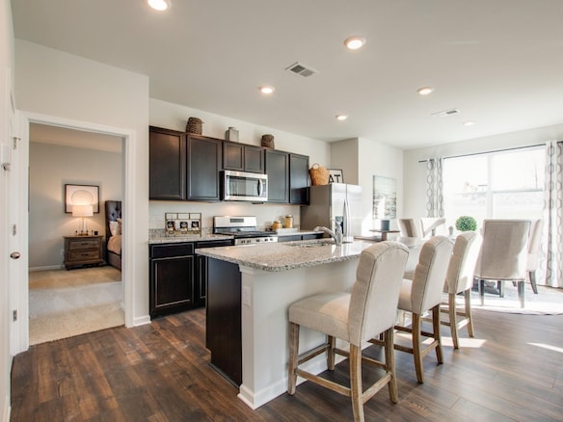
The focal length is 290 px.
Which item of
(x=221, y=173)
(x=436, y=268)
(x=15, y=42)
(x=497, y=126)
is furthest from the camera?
(x=497, y=126)

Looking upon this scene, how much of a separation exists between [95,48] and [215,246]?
2.38 metres

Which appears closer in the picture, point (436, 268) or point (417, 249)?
point (436, 268)

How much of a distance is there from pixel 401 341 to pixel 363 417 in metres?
1.26

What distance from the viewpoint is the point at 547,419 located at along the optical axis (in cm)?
172

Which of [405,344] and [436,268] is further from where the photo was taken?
[405,344]

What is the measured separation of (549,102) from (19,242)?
622 cm

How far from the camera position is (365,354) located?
8.18 feet

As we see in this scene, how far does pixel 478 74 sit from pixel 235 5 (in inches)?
104

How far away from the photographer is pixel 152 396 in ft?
6.19

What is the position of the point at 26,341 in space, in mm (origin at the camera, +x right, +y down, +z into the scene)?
(-2211, 1132, 2513)

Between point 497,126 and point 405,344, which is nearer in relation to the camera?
point 405,344

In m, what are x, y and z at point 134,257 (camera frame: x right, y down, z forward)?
(-1.57, 0.50, 3.12)

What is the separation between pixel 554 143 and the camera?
4.91m

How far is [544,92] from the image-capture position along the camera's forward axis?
3618 millimetres

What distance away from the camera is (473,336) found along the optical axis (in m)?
2.87

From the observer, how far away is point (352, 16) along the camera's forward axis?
2221 millimetres

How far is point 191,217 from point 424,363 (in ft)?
10.7

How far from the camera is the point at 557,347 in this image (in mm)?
2664

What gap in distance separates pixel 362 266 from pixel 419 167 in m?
5.96

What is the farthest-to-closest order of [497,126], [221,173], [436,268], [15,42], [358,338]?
[497,126]
[221,173]
[15,42]
[436,268]
[358,338]

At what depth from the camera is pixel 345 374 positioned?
216cm

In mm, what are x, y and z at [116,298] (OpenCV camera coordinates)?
(-2288, 1206, 4026)
